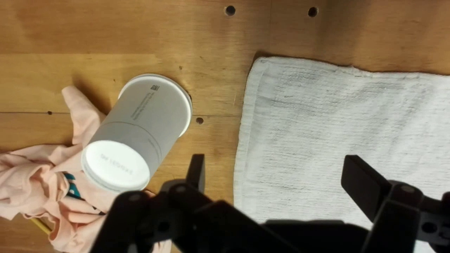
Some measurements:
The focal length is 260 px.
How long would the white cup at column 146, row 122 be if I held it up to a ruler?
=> I make the white cup at column 146, row 122 about 13.4 centimetres.
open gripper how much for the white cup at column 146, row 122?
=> Roughly 6.6 centimetres.
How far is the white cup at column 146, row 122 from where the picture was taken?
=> Approximately 23.9 centimetres.
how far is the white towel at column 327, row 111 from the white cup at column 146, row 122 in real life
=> roughly 20.3 centimetres
